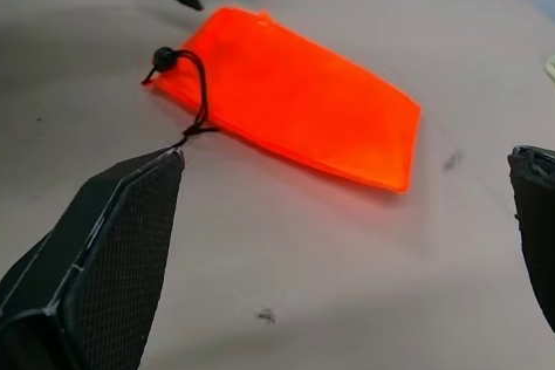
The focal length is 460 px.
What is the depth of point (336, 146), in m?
0.314
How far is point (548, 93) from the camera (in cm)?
51.0
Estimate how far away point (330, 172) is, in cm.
30.5
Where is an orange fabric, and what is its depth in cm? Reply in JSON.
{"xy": [286, 94], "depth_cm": 33.7}
